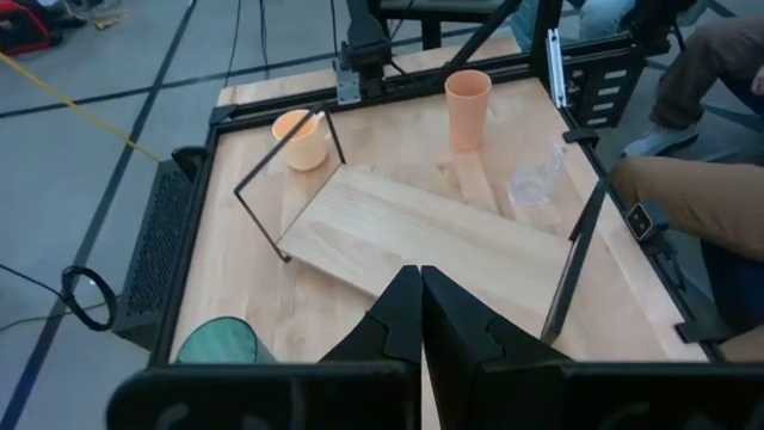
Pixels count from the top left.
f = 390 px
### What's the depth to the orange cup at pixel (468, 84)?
Around 67.4 cm

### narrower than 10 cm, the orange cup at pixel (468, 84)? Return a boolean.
True

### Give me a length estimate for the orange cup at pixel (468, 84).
Around 14.1 cm

